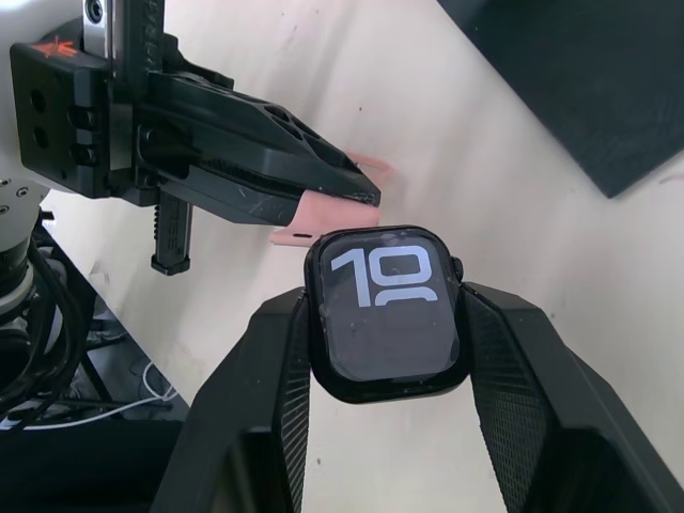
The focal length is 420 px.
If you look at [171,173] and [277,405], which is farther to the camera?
[171,173]

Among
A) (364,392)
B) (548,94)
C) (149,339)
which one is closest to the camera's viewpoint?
(364,392)

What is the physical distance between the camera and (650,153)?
0.430 ft

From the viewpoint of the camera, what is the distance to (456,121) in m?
0.178

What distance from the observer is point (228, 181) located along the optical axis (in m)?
0.113

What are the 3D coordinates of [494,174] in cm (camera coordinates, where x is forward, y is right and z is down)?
(16.4, 6.0, -3.1)

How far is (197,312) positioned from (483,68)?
0.704 ft

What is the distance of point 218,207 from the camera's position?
11.8 centimetres

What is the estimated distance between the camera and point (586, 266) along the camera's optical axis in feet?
0.457

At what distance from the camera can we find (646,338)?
126 mm

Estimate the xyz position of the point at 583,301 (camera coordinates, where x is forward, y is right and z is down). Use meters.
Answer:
(0.138, 0.080, 0.016)

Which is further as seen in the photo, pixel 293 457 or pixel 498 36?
pixel 498 36

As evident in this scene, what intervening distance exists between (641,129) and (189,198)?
0.144m

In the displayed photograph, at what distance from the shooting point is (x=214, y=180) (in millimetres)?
115

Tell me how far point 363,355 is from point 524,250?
92 millimetres

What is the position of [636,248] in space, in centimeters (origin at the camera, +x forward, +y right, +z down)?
(13.1, 9.3, -0.2)

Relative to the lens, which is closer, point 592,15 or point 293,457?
point 293,457

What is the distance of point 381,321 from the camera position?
9.1 centimetres

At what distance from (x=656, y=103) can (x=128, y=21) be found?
0.159 metres

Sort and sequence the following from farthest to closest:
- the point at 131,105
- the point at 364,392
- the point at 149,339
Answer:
the point at 149,339, the point at 131,105, the point at 364,392

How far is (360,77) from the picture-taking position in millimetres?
217

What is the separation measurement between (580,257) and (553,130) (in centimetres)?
4.7

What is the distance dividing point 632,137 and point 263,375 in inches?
5.50
